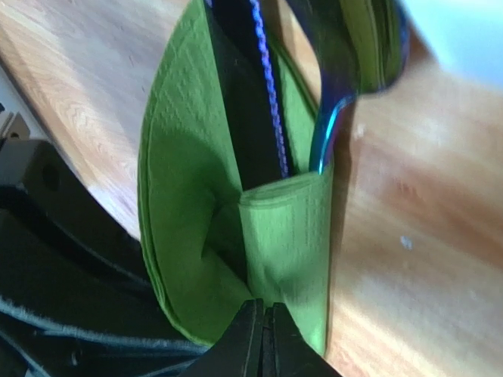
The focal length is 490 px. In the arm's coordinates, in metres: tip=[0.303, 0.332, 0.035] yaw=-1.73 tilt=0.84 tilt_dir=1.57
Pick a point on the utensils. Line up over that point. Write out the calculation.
Utensils: pixel (253, 84)
Spot straight below the gripper: (308, 269)
Gap right in the picture ~ -0.012 m
Gap up in the picture ~ 0.069 m
Picture right, in the arm's axes = (cos(yaw), sin(yaw)) = (cos(-1.73), sin(-1.73)) = (-0.159, -0.987)
Picture up, in the arm's axes = (-sin(yaw), cos(yaw)) = (0.987, -0.159)
Move = gap right * picture right + gap up * picture up = -0.012 * (-0.159, -0.987) + 0.069 * (0.987, -0.159) = (0.070, 0.001) m
Target = tip + move = (0.303, 0.332) + (0.070, 0.001) = (0.373, 0.333) m
Length of the move = sqrt(0.070**2 + 0.001**2) = 0.070 m
Lined up already (within 0.02 m)? 0.070 >= 0.02, so no
